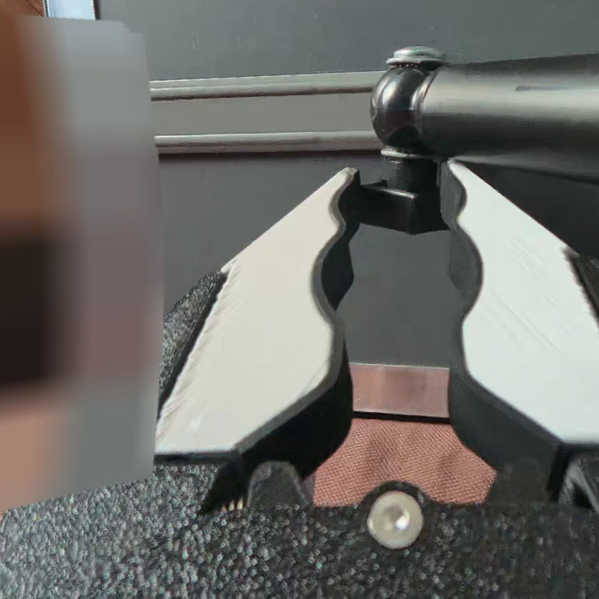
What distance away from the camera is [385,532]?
5.6 cm

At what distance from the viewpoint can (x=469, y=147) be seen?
0.341 ft

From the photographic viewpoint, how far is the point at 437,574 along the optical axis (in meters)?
0.05

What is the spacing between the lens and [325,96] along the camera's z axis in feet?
0.55

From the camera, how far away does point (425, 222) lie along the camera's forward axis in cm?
13.1

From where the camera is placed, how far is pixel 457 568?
0.167 ft

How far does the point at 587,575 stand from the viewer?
4.8 centimetres

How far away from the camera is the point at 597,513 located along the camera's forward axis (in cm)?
5.5

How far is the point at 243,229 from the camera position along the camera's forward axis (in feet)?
0.66
